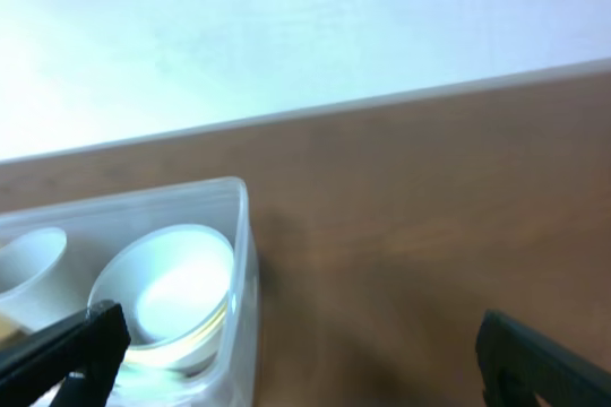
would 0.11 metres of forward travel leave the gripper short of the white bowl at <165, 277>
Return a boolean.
true
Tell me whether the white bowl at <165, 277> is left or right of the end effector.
left
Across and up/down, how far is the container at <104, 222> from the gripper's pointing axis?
180 millimetres to the left; 87 millimetres down
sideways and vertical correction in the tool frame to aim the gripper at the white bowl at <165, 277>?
120 millimetres to the left; 130 millimetres down
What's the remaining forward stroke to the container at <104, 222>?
approximately 228 millimetres
